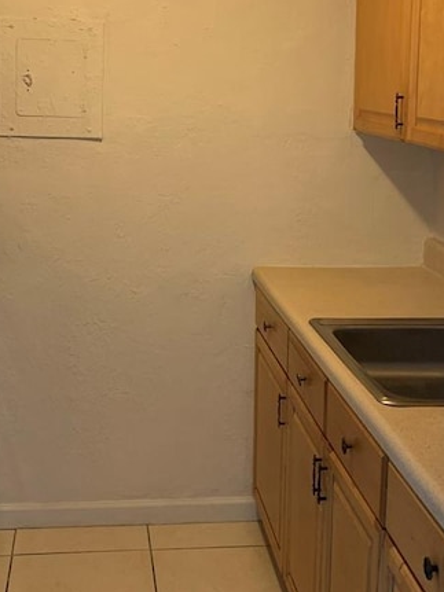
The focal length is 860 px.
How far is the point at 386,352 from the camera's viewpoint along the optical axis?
2.47m

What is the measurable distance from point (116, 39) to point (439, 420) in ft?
5.62

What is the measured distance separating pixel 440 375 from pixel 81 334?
1241mm

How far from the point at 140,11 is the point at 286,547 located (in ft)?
5.74

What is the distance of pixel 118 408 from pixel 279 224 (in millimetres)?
872

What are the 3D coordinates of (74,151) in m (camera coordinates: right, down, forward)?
(-0.50, -0.49, 2.88)

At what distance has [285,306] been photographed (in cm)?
256

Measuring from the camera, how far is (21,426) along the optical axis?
10.2 ft

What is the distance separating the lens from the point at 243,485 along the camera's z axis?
327 centimetres

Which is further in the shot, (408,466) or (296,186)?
(296,186)

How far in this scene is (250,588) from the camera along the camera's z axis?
2.86 m

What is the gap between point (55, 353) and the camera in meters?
3.06

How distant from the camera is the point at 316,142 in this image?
9.84ft

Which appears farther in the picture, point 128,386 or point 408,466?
point 128,386

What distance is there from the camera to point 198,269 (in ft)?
10.00

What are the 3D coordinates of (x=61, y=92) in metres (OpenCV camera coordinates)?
(-0.54, -0.68, 2.82)

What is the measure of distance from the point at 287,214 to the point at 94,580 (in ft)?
4.47

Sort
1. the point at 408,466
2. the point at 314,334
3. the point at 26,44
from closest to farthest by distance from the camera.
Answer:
1. the point at 408,466
2. the point at 314,334
3. the point at 26,44

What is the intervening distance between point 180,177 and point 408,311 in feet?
2.97

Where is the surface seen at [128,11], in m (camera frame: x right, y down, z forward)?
(-0.31, -0.95, 2.79)

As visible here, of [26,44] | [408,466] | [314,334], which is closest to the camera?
[408,466]

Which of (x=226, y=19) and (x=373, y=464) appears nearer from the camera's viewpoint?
(x=373, y=464)

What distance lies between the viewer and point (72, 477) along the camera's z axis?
318cm
